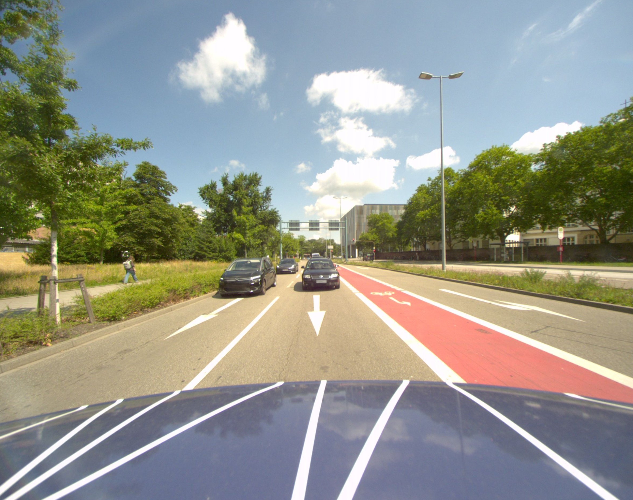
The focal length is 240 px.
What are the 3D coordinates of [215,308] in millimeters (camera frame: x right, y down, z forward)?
(-3439, 2017, 8386)

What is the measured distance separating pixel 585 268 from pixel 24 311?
103 ft

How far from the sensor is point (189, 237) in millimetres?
38731

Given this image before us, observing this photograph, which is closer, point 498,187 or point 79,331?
point 79,331

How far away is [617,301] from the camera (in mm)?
5887

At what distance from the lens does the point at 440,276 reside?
43.5 ft

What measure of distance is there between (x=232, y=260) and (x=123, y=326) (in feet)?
116

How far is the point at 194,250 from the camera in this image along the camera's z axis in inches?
1565

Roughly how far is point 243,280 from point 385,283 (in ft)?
24.5

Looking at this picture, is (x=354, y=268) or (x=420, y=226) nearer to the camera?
(x=354, y=268)

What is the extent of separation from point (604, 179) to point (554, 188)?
595 cm

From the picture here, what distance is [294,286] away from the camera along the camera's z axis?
541 inches

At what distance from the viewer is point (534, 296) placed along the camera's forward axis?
733 cm

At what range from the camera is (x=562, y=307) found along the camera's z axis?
20.0 ft

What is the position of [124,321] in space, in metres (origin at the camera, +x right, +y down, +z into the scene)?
(-4.92, 1.85, 6.36)

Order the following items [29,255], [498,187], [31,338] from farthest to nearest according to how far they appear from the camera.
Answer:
1. [498,187]
2. [29,255]
3. [31,338]

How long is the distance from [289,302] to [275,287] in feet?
13.7

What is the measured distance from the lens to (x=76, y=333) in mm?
5471

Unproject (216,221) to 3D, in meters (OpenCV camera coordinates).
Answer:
(-18.05, -5.05, 44.95)

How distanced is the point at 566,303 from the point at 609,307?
2.53 feet

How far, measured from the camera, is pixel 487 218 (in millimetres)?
34530

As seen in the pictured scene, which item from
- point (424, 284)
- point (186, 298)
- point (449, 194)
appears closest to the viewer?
point (186, 298)

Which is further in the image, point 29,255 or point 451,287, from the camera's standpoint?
point 29,255
